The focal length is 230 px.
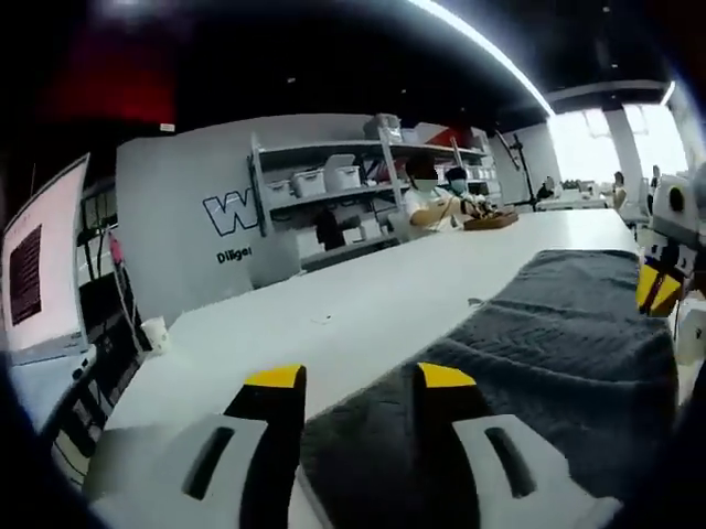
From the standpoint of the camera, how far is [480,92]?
2769mm

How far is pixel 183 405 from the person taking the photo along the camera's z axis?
0.221 m

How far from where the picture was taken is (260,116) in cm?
246.0

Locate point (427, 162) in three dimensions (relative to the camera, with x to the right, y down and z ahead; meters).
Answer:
(0.583, -0.846, 1.737)

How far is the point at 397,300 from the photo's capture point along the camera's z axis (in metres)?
0.493

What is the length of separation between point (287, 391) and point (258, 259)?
2006 mm

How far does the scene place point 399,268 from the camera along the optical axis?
30.97 inches

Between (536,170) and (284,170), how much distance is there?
527.0 centimetres

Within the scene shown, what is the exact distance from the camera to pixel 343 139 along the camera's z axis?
3.055 meters

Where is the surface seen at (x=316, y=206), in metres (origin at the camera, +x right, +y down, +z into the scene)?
(-0.527, -0.751, 2.917)

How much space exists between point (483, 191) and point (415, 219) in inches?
133.92

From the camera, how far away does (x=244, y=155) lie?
2.420 metres

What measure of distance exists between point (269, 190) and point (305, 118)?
4.661 feet

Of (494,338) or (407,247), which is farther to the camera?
(407,247)

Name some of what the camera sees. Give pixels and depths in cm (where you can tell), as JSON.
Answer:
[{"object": "monitor", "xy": [44, 276]}, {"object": "dark grey towel", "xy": [552, 353]}, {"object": "paper cup", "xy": [154, 333]}, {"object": "white table", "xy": [364, 298], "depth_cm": 56.5}]

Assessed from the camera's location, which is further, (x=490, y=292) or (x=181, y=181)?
(x=181, y=181)

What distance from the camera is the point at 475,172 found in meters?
3.642

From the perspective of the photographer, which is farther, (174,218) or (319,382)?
(174,218)
